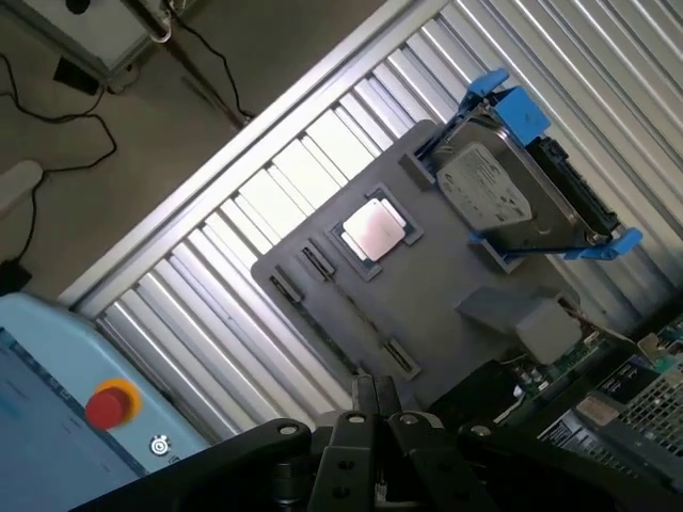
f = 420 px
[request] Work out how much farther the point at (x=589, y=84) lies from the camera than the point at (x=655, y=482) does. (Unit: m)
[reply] 0.108
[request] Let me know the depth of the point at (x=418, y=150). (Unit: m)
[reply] 0.336
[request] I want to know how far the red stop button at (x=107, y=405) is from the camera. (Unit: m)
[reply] 0.314
